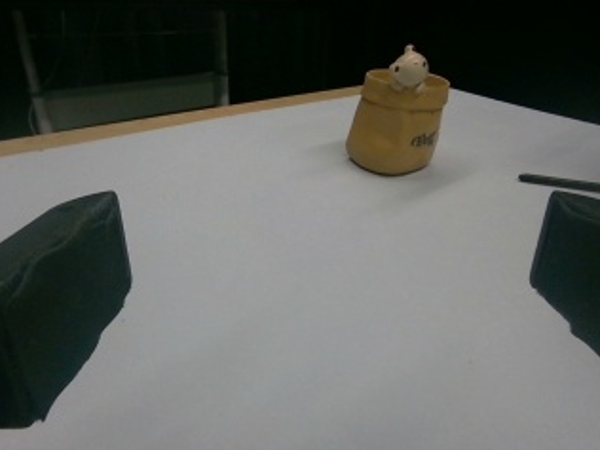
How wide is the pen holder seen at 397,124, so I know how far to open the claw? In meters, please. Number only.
0.069
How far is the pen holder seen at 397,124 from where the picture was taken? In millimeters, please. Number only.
346
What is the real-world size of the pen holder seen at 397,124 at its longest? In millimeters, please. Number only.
101
